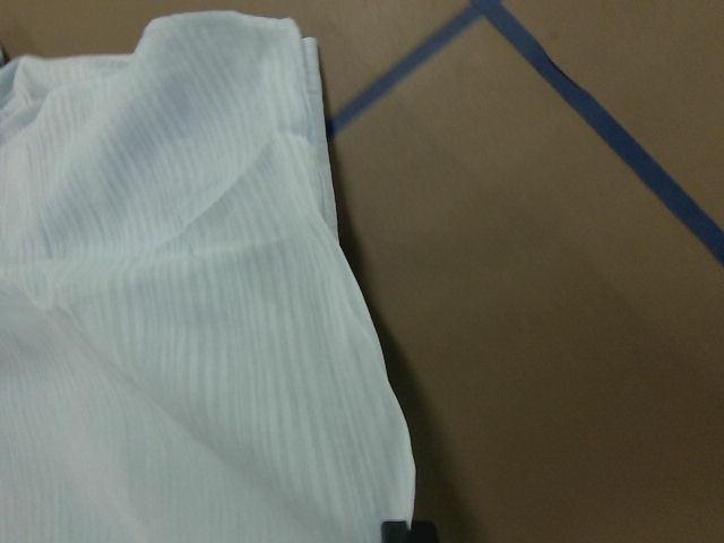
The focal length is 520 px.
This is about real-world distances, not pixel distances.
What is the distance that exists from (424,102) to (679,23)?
0.382 feet

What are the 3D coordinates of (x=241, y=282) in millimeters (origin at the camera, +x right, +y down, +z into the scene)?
(-56, 6, 239)

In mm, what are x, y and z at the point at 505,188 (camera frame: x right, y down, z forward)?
(66, -38, 242)

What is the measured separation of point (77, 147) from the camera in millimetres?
289

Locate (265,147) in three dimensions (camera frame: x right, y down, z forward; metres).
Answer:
(-0.049, -0.061, 0.263)

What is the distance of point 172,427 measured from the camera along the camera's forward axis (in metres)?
0.23

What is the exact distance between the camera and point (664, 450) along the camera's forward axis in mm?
209

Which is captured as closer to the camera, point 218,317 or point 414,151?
point 218,317

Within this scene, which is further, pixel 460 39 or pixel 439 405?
pixel 460 39

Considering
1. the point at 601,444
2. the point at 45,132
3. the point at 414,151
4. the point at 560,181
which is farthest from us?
the point at 45,132

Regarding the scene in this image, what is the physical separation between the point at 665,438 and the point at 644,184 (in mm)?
105

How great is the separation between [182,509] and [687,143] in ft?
0.86

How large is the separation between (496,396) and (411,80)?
15.9 centimetres

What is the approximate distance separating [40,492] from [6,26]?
1.023ft

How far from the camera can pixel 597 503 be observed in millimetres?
212

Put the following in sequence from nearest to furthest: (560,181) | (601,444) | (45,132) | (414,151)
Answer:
(601,444)
(560,181)
(414,151)
(45,132)

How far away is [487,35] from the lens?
0.26m

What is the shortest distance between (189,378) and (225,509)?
0.184ft

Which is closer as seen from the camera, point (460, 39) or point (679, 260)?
point (679, 260)

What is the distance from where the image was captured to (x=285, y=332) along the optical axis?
225 millimetres

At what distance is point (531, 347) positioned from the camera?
0.749ft

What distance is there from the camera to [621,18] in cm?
23.8

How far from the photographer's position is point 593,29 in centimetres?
24.1
